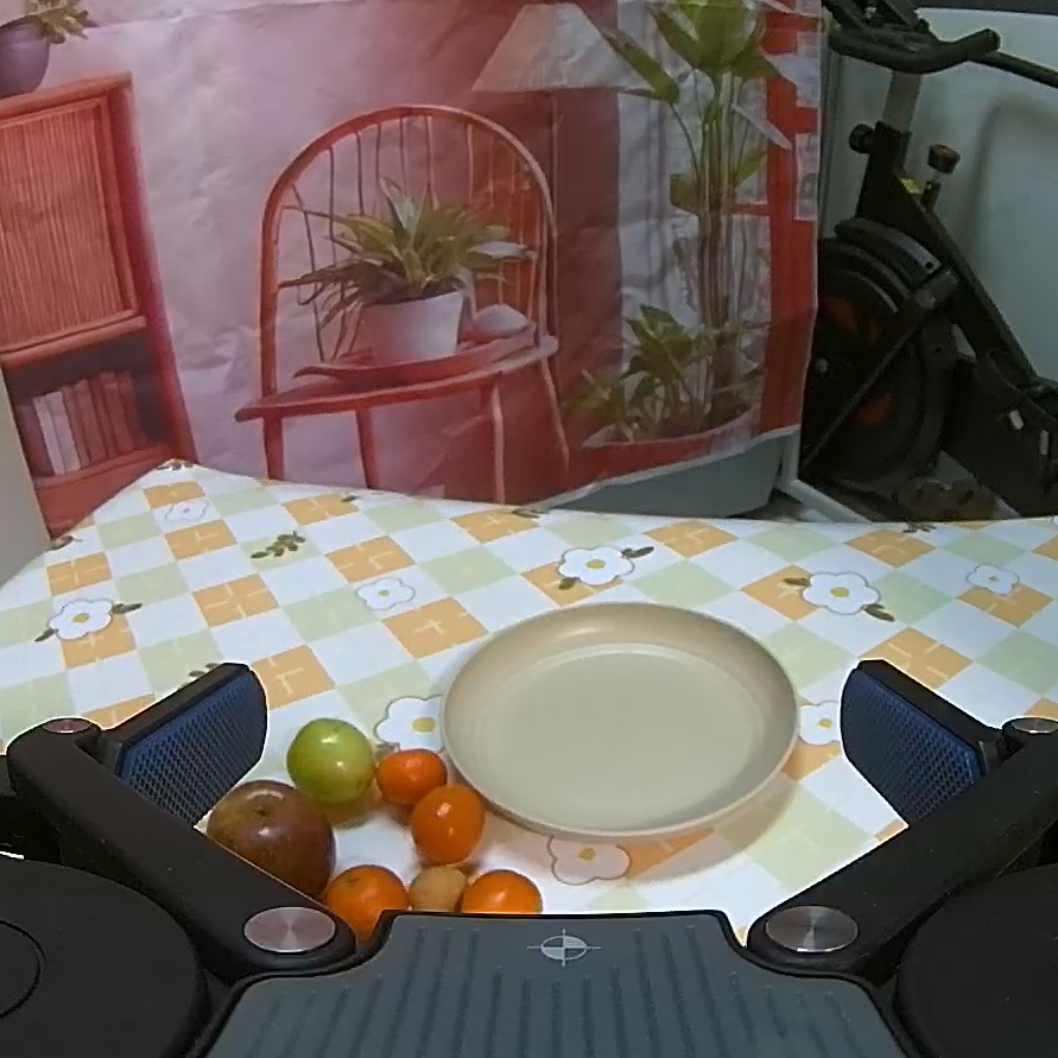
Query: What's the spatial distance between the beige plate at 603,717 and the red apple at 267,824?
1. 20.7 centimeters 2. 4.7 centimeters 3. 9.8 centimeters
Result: 1
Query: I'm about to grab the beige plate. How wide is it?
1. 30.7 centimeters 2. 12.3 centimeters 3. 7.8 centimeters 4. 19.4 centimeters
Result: 4
